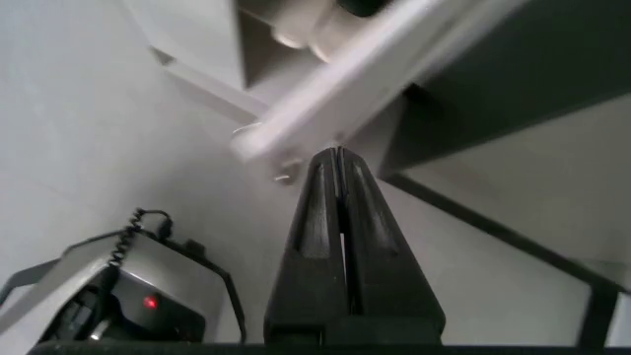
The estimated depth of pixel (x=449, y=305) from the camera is 103 centimetres.
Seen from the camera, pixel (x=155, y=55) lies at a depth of 93 centimetres.
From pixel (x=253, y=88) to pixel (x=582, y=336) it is 135 centimetres.
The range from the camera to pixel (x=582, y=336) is 108 centimetres.
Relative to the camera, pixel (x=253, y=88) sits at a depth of 80 centimetres.
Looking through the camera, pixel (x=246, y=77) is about 78 centimetres away.
